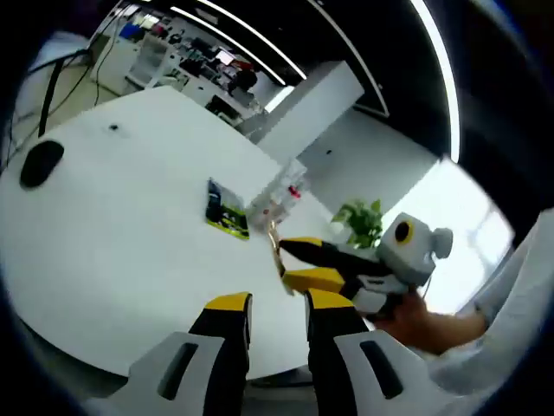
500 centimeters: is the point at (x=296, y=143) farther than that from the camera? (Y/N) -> N
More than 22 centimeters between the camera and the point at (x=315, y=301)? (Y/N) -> N
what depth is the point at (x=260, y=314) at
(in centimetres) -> 28.5
